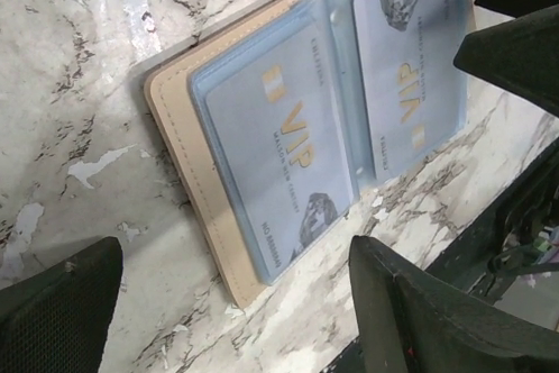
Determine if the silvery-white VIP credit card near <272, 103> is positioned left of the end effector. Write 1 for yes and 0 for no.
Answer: 0
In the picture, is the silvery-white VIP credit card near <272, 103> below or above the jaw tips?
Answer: In the picture, the silvery-white VIP credit card near <272, 103> is above the jaw tips.
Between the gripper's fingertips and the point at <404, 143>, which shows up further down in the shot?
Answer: The gripper's fingertips are further down in the shot.
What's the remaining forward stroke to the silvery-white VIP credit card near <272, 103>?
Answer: About 0.046 m along the axis.
